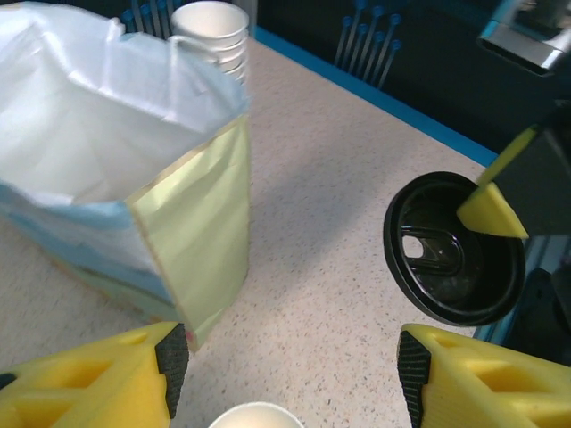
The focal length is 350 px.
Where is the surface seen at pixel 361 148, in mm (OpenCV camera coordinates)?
(131, -112, 597)

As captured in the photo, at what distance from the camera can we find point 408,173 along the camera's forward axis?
1.885ft

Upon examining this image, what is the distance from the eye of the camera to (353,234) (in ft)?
1.611

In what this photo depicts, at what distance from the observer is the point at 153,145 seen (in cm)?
31.4

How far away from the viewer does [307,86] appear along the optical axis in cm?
68.4

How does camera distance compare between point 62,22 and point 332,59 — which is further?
point 332,59

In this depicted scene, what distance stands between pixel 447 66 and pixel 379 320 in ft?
1.525

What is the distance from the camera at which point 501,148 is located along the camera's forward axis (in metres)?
0.630

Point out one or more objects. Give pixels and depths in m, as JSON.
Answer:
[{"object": "lid", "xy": [455, 259], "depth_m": 0.211}, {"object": "bag", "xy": [187, 232], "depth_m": 0.222}]

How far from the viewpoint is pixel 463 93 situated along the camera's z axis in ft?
2.024

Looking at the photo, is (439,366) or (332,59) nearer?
(439,366)

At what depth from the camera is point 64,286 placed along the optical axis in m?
0.402

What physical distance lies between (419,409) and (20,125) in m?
0.369

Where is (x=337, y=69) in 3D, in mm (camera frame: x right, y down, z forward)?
(113, -309, 746)

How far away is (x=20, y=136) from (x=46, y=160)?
3.9 centimetres

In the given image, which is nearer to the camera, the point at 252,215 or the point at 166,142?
the point at 166,142

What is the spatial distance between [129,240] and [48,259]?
31.7cm

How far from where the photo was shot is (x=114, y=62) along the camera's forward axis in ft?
0.883
